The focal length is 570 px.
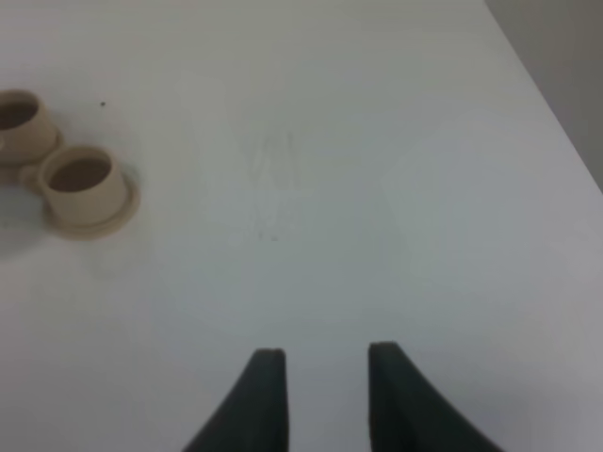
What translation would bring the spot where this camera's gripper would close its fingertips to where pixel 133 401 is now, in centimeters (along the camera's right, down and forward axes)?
(-10.2, 7.0, 21.5)

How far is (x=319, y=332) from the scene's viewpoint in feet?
1.20

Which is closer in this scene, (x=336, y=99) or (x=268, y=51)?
(x=336, y=99)

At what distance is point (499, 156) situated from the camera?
46.2 centimetres

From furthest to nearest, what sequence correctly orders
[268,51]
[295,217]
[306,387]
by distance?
[268,51] > [295,217] > [306,387]

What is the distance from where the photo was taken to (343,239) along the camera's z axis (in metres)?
0.41

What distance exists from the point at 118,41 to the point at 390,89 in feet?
0.89

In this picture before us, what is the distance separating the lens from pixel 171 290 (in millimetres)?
385

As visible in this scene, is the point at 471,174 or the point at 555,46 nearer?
the point at 471,174

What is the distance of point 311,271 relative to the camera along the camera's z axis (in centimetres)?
39.4

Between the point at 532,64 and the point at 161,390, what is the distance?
17.47 inches

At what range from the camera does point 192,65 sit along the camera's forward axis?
54.3cm

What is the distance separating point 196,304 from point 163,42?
1.010ft

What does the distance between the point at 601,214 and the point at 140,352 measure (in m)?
0.34

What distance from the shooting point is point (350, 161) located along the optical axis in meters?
0.46

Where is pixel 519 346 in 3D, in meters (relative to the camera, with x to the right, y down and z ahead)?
(0.138, 0.073, 0.358)

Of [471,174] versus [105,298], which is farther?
[471,174]

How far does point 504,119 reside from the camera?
0.49m

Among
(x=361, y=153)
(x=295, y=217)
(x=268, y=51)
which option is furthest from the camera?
(x=268, y=51)

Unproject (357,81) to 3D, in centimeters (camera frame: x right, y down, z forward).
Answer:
(5.4, -13.7, 52.6)

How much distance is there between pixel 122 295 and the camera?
1.258 ft

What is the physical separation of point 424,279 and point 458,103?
0.636 feet

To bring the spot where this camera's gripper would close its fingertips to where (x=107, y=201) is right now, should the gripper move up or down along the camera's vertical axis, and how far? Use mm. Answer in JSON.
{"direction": "up", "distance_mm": 51}

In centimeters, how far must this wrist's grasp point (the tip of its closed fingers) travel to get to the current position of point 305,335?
24.6

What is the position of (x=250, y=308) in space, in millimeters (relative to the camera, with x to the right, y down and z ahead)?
(-33, 52, 376)

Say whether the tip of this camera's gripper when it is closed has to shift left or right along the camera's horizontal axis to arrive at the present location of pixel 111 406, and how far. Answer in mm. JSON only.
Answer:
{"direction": "left", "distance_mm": 41}

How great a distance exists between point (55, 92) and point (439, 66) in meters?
0.35
